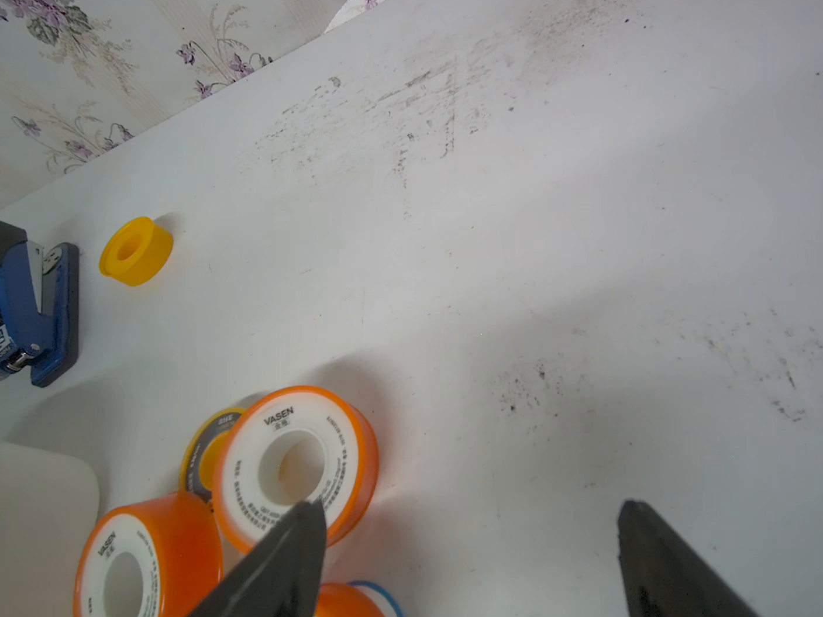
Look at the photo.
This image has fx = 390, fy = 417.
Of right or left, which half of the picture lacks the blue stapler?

Right

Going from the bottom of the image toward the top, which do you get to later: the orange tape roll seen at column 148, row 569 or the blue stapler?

The blue stapler

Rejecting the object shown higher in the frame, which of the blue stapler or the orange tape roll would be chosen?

The orange tape roll

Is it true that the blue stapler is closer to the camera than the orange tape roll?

No

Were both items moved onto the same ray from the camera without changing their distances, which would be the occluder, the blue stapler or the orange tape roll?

The orange tape roll

